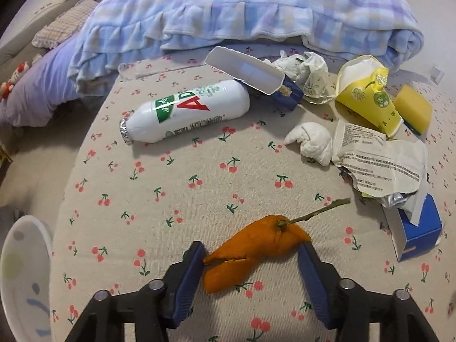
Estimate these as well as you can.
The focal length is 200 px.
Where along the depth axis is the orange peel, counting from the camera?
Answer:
It's 115 mm away.
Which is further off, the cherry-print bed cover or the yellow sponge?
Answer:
That would be the yellow sponge.
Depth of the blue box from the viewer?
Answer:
The camera is 114 mm from the blue box.
